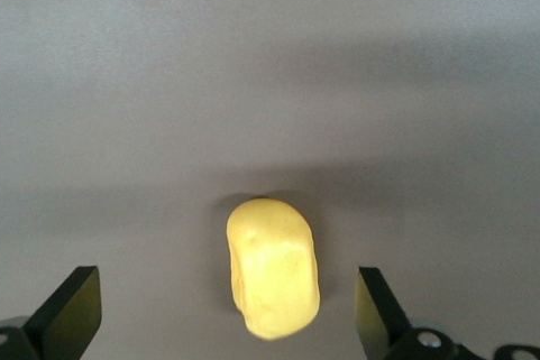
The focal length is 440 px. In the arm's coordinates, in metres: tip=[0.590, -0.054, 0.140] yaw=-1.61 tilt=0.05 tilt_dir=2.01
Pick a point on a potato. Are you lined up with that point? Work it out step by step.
Potato: at (274, 269)
Where the gripper would land: (243, 232)
Error right in the picture ≈ 0.017 m
Error up in the picture ≈ -0.018 m
Picture right, in the arm's axes = (cos(yaw), sin(yaw)) = (cos(-1.61), sin(-1.61)) = (-0.039, -0.999)
Picture up, in the arm's axes = (-sin(yaw), cos(yaw)) = (0.999, -0.039)
Move = error right * picture right + error up * picture up = 0.017 * (-0.039, -0.999) + (-0.018) * (0.999, -0.039) = (-0.019, -0.016) m
New position = tip + move = (0.590, -0.054) + (-0.019, -0.016) = (0.571, -0.070) m
Length of the move = sqrt((-0.019)^2 + (-0.016)^2) = 0.025 m
Lined up (within 0.02 m)? 0.025 >= 0.02, so no
